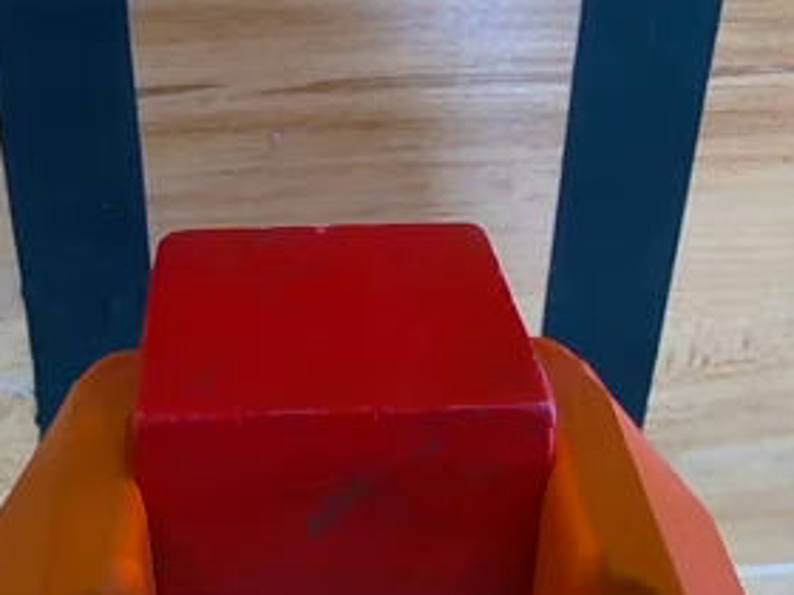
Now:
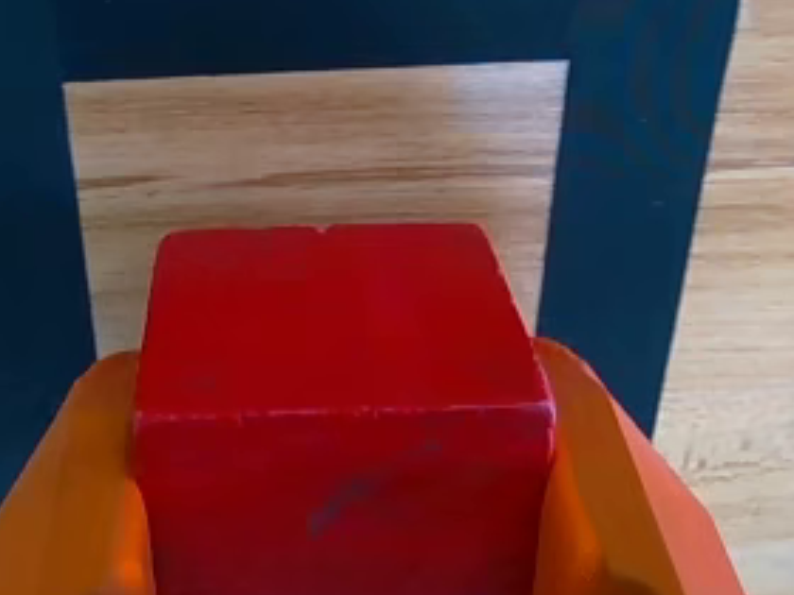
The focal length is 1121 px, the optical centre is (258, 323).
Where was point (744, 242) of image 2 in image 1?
[743, 145]
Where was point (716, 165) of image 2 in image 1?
[717, 72]
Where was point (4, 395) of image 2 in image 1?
[62, 298]
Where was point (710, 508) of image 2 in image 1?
[714, 404]
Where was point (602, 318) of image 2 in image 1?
[615, 219]
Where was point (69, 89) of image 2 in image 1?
[132, 1]
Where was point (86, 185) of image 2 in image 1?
[145, 93]
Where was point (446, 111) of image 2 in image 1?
[474, 21]
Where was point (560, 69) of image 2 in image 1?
out of view
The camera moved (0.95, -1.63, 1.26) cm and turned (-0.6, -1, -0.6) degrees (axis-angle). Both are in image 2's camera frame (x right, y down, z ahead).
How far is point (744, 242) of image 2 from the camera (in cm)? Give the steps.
In image 1: (743, 145)
Lens distortion: small
Without the rotation = (743, 145) rotated by (0.6, 1, 0.6) degrees = (769, 137)
Shift in y = 137 - 242 = -105 px
Pixels from centre = 137 - 323 = -186 px
Depth = (focal length * move down - pixels from centre * move ahead) / shift = (1121 * (-1.63) - (-186) * 1.26) / (-105) = (-1827.23 - (-234.36)) / (-105) = -1592.87 / (-105) = 15.2 cm
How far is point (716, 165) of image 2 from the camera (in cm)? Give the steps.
In image 1: (717, 72)
Lens distortion: small
Without the rotation = (717, 72) rotated by (0.6, 1, 0.6) degrees = (744, 63)
Shift in y = 63 - 165 = -102 px
Pixels from centre = 63 - 323 = -260 px
Depth = (focal length * move down - pixels from centre * move ahead) / shift = (1121 * (-1.63) - (-260) * 1.26) / (-102) = (-1827.23 - (-327.6)) / (-102) = -1499.63 / (-102) = 14.7 cm
